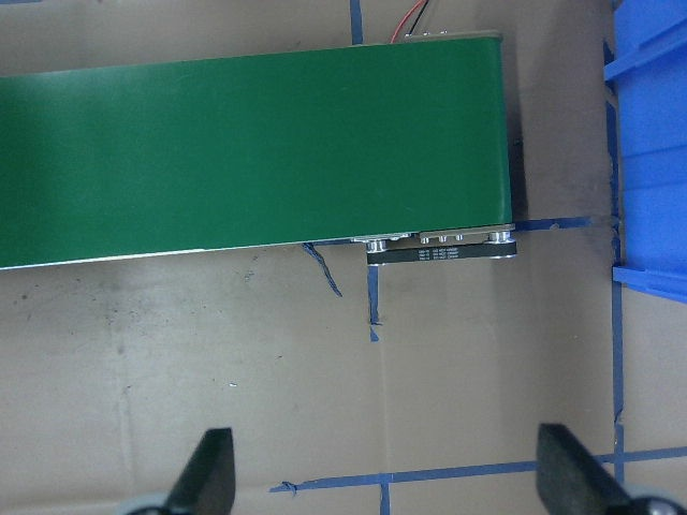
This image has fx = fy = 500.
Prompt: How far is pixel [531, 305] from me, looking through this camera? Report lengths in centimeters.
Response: 49

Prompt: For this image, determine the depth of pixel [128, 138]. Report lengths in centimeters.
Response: 39

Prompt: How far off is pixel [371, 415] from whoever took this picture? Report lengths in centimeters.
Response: 49

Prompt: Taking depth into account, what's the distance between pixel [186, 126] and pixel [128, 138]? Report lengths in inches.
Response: 2

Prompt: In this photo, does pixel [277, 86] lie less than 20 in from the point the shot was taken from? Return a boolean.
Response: True

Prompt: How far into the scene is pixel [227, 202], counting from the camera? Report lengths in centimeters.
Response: 40

